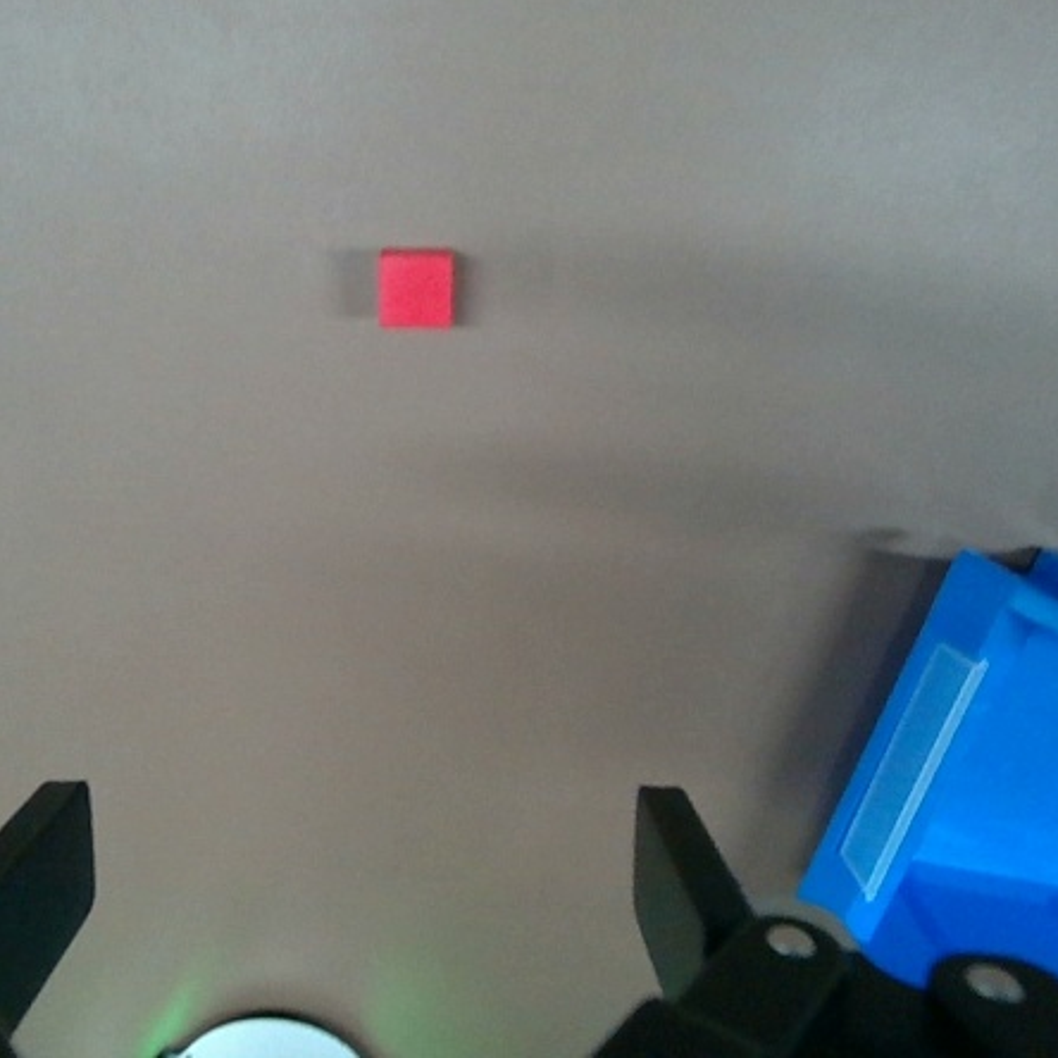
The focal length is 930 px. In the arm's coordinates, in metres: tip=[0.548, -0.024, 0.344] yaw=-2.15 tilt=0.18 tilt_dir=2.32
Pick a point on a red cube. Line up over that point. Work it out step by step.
Red cube: pixel (413, 272)
Where the gripper would land: (432, 444)
Gap right in the image ≈ -0.006 m
Gap up in the image ≈ 0.090 m
Image right, in the arm's axes = (cos(yaw), sin(yaw)) = (cos(-2.15), sin(-2.15)) = (-0.547, -0.837)
Image up, in the arm's axes = (-sin(yaw), cos(yaw)) = (0.837, -0.547)
Move = gap right · image right + gap up · image up = -0.006 · (-0.547, -0.837) + 0.090 · (0.837, -0.547) = (0.079, -0.044) m
New position = tip + move = (0.548, -0.024) + (0.079, -0.044) = (0.627, -0.068) m
Length of the move = √(0.079² + (-0.044)²) = 0.090 m
Already lined up (within 0.02 m)? 0.090 ≥ 0.02, so no
